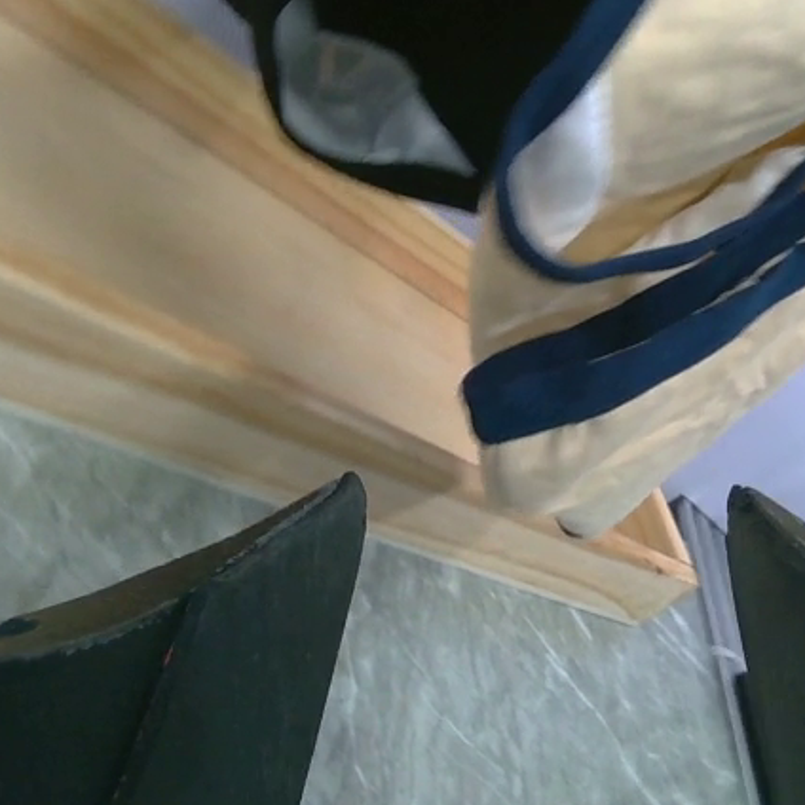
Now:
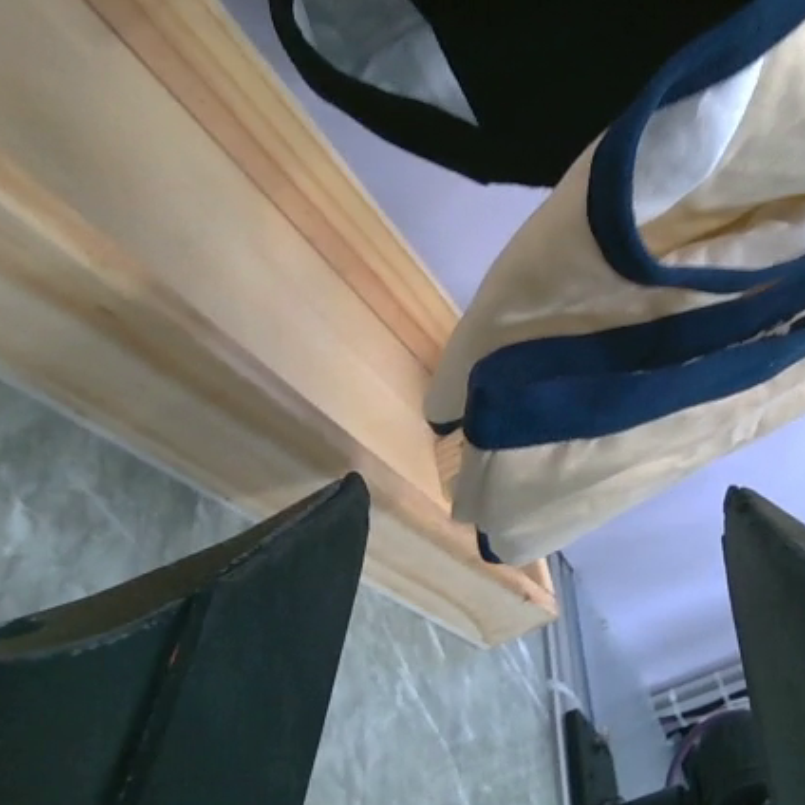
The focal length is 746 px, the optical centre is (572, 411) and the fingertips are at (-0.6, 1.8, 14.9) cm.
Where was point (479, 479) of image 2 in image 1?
[493, 472]
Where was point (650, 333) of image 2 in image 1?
[618, 316]
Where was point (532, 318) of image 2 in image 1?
[516, 325]
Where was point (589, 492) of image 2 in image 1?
[605, 467]
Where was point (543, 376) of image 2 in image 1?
[513, 377]
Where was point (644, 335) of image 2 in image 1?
[614, 319]
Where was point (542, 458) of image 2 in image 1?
[540, 446]
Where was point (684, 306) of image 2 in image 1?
[643, 286]
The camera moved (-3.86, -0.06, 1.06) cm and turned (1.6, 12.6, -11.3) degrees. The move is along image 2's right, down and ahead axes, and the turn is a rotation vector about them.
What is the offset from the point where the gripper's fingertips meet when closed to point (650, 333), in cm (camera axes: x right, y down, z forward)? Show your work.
Same point in image 1: (618, 316)
Lens distortion: small
Corrected for the turn = (618, 316) rotated by (-1.6, -12.6, 11.3) degrees = (470, 331)
Shift in x = 470 − 650 = -180 px
Pixels from centre = 470 − 572 = -102 px
Depth = (focal length × move right − pixels from centre × move ahead) / shift = (746 × (-3.86) − (-102) × 1.06) / (-180) = (-2879.56 − (-108.12)) / (-180) = -2771.44 / (-180) = 15.4 cm
Right of the camera = (x − centre x) × depth / focal length = (650 − 572) × 15.4 / 746 = 1.6 cm
Down from the camera = (y − centre y) × depth / focal length = (333 − 411) × 15.4 / 746 = -1.6 cm
From the fingertips = (right, down, depth) − fingertips = (1.6, -1.6, 15.4) − (-0.6, 1.8, 14.9) = (2.2, -3.4, 0.5) cm
Is that point where the fingertips would close? no
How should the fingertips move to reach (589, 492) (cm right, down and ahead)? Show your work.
Same point in image 1: (605, 467)
Lens distortion: small
Corrected for the turn = (605, 467) rotated by (-1.6, -12.6, 11.3) degrees = (426, 478)
Shift in x = 426 − 589 = -163 px
Pixels from centre = 426 − 572 = -146 px
Depth = (focal length × move right − pixels from centre × move ahead) / shift = (746 × (-3.86) − (-146) × 1.06) / (-163) = (-2879.56 − (-154.76)) / (-163) = -2724.8 / (-163) = 16.7 cm
Right of the camera = (x − centre x) × depth / focal length = (589 − 572) × 16.7 / 746 = 0.4 cm
Down from the camera = (y − centre y) × depth / focal length = (492 − 411) × 16.7 / 746 = 1.8 cm
From the fingertips = (right, down, depth) − fingertips = (0.4, 1.8, 16.7) − (-0.6, 1.8, 14.9) = (1.0, 0.0, 1.8) cm
Is that point where the fingertips would close? maybe
